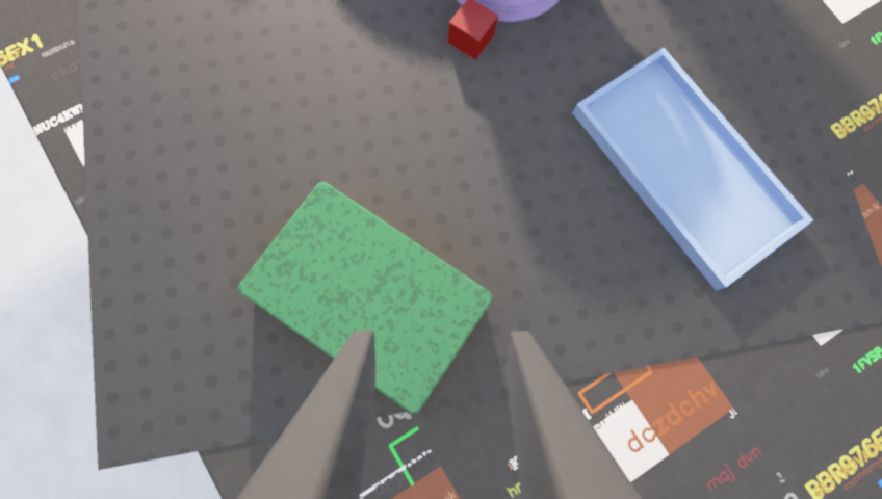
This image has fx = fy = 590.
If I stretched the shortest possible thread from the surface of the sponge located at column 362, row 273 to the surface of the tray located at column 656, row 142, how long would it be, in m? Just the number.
0.116

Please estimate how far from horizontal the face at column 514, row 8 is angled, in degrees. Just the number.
90

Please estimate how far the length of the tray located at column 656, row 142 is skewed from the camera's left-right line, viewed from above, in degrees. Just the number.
55

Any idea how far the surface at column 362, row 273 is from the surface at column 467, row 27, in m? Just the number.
0.165

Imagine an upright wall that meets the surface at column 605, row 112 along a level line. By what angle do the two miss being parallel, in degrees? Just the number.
90

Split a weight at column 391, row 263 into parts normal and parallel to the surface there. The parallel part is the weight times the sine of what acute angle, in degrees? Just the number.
0

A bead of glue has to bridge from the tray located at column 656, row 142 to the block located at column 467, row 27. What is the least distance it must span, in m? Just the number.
0.070

